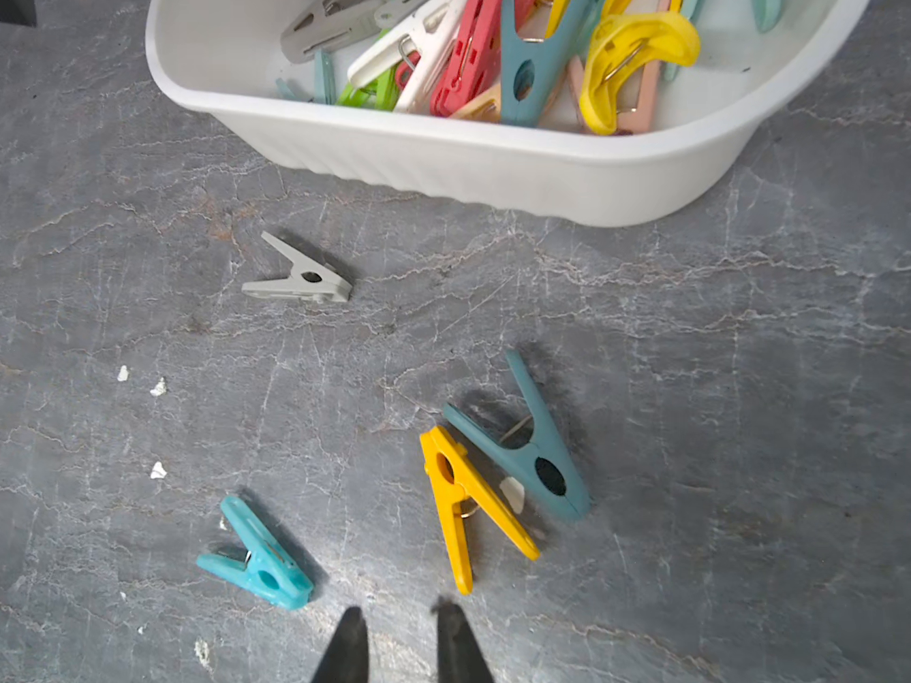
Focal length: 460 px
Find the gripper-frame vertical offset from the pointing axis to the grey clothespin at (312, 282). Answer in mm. Up by 27 mm.
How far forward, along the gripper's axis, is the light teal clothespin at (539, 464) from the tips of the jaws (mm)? 69 mm.
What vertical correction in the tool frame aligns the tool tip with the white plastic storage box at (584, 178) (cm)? Up by 7.6 cm.
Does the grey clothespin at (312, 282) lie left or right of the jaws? Left.
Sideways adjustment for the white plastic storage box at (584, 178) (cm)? Right by 5.4 cm.
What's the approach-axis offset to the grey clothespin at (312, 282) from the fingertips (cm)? 15.0 cm.
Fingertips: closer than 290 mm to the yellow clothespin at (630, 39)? Yes.
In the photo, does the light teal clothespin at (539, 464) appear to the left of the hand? No.
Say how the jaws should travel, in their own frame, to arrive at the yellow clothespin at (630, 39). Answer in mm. Right by 81 mm, up by 114 mm, forward by 130 mm.
